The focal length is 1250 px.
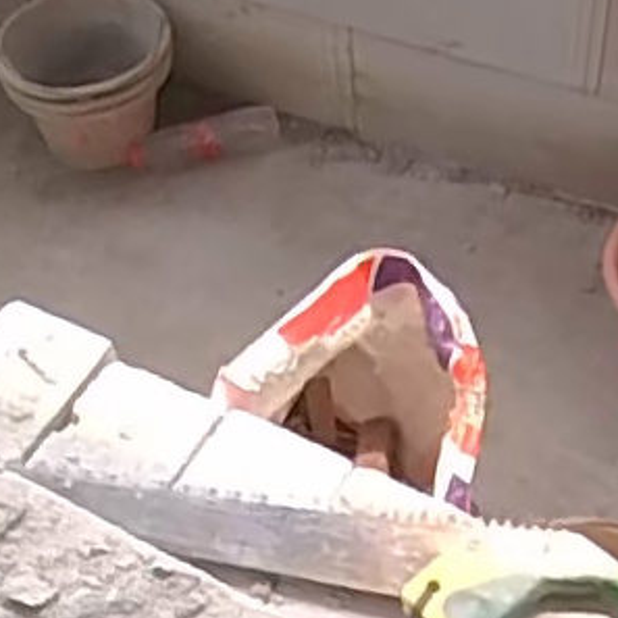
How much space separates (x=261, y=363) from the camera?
1099 mm

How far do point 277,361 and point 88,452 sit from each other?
0.271 m

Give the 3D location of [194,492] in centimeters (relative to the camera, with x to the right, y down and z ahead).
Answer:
(-7.7, 12.1, 84.8)

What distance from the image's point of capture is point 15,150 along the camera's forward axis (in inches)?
75.11

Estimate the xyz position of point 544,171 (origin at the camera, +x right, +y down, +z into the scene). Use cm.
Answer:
(33.1, -19.4, 176.2)

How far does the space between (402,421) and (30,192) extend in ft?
2.556

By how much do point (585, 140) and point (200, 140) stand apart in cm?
56.4

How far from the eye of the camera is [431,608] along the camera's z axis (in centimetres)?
76.4

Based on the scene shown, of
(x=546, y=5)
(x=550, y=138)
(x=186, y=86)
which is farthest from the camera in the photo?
(x=186, y=86)

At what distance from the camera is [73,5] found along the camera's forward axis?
1.834m

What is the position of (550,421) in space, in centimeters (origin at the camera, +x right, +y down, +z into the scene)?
(29.4, 13.5, 155.2)

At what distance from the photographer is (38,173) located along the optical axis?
1869 mm

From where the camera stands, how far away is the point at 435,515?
0.819m

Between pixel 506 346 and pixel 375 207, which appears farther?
pixel 375 207

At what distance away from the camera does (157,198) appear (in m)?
1.836

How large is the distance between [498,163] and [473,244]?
124 millimetres

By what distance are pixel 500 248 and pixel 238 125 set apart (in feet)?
1.419

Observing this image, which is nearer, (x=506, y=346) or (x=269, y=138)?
(x=506, y=346)

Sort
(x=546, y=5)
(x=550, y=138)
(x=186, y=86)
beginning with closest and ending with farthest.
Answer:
(x=546, y=5) < (x=550, y=138) < (x=186, y=86)

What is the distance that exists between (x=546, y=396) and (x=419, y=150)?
0.450m

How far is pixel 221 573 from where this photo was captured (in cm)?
80.3

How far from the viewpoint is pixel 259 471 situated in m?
0.852

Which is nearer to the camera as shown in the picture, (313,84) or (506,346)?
(506,346)
